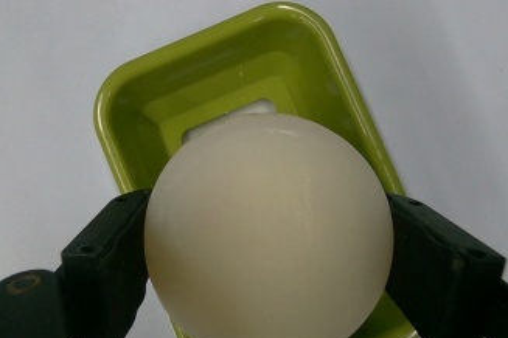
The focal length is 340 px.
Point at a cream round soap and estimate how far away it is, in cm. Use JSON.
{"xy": [269, 222], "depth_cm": 7.4}
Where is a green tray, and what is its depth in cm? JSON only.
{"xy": [263, 58], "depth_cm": 13.7}
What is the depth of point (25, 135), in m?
0.160
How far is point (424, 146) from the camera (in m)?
0.149
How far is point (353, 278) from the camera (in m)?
0.077
